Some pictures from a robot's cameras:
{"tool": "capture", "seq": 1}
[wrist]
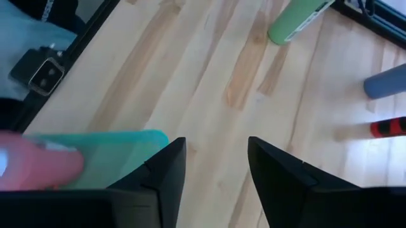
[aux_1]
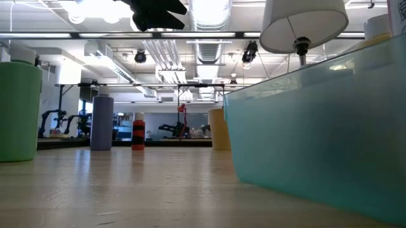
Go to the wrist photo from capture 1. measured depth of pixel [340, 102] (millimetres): 408
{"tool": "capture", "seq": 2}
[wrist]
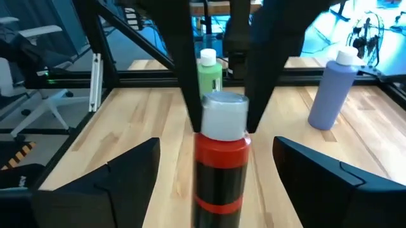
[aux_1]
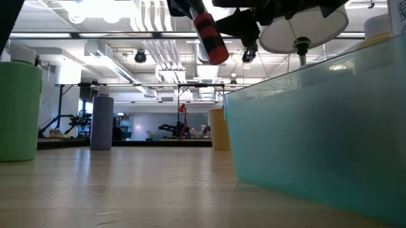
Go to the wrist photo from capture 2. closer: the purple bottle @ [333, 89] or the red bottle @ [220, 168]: red bottle
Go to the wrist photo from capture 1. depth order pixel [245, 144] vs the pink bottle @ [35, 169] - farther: pixel [245, 144]
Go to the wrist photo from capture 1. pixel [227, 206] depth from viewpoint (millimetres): 314
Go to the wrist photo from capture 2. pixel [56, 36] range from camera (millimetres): 2560
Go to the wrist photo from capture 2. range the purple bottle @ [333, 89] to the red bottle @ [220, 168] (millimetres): 354
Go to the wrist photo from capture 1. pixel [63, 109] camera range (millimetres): 297
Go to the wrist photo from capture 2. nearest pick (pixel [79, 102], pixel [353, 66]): pixel [353, 66]
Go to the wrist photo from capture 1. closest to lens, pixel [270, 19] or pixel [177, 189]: pixel [177, 189]
